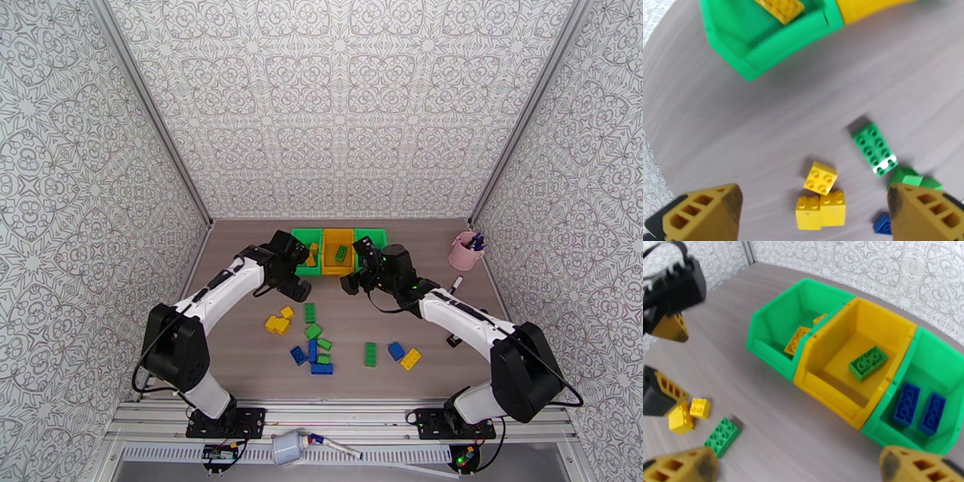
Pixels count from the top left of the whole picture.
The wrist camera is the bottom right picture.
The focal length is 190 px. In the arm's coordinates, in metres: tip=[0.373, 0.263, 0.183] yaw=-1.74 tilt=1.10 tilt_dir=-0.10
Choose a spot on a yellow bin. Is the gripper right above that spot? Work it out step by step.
Yellow bin: pixel (824, 392)
Where the gripper would land: (821, 475)
Gap right in the picture ≈ 0.011 m
Gap up in the picture ≈ 0.108 m
Picture right, in the arm's axes = (cos(yaw), sin(yaw)) = (cos(-1.74), sin(-1.74)) = (-0.168, -0.986)
Picture up, in the arm's axes = (-sin(yaw), cos(yaw)) = (0.986, -0.168)
Move = gap right * picture right + gap up * picture up = 0.011 * (-0.168, -0.986) + 0.108 * (0.986, -0.168) = (0.105, -0.029) m
New position = tip + move = (0.373, 0.263) + (0.105, -0.029) = (0.478, 0.234) m
Length of the move = sqrt(0.105^2 + (-0.029)^2) = 0.109 m
Lined up (within 0.02 m)? 0.109 >= 0.02, so no
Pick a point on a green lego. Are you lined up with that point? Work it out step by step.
Green lego: pixel (867, 362)
Where the gripper would land: (821, 475)
Gap right in the picture ≈ 0.084 m
Gap up in the picture ≈ 0.162 m
Picture right, in the arm's axes = (cos(yaw), sin(yaw)) = (cos(-1.74), sin(-1.74)) = (-0.168, -0.986)
Picture up, in the arm's axes = (-sin(yaw), cos(yaw)) = (0.986, -0.168)
Move = gap right * picture right + gap up * picture up = 0.084 * (-0.168, -0.986) + 0.162 * (0.986, -0.168) = (0.146, -0.110) m
New position = tip + move = (0.373, 0.263) + (0.146, -0.110) = (0.519, 0.153) m
Length of the move = sqrt(0.146^2 + (-0.110)^2) = 0.183 m
Lined up (within 0.02 m)? 0.183 >= 0.02, so no
